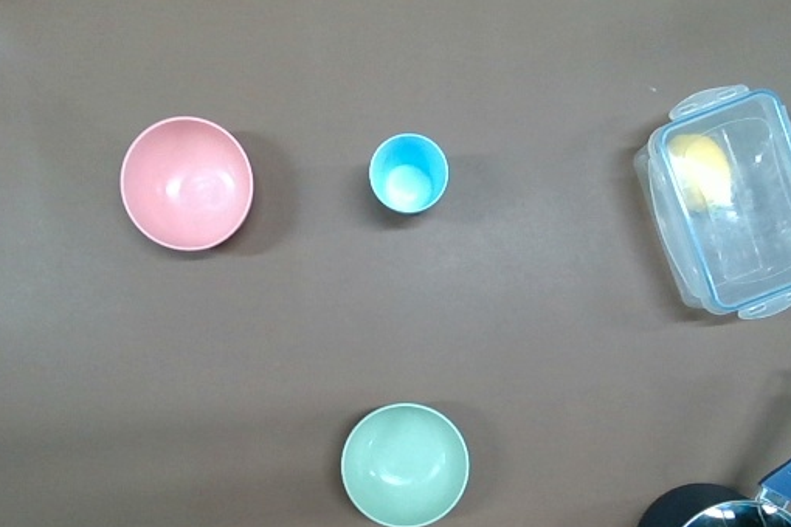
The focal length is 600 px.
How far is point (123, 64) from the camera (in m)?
0.653
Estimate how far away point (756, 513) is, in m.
0.606
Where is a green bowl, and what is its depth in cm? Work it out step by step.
Position in the image: (405, 454)
Opposite edges: (341, 465), (469, 465)
Span in the image = 469 - 341 = 128 px
Real span ~ 13.9 cm
Depth = focal length * real span / span in the image = 600 * 13.9 / 128 = 65.2 cm
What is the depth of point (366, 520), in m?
0.689
